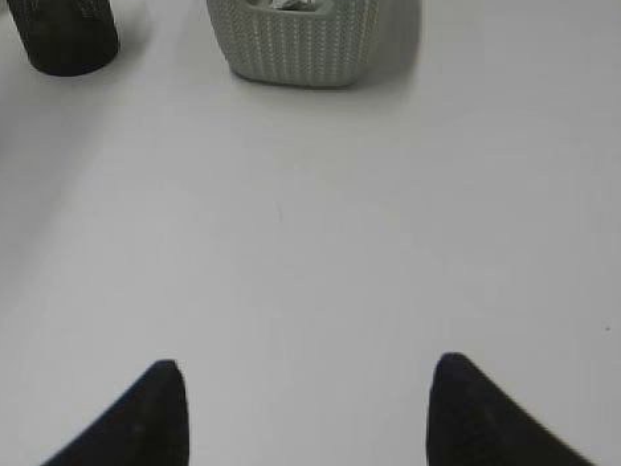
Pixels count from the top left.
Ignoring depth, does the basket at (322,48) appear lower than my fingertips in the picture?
no
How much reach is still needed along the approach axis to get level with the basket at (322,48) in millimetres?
421 millimetres
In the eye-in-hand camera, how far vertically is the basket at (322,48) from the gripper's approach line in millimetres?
24 millimetres up
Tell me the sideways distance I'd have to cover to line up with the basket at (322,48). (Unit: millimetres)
16 millimetres to the right
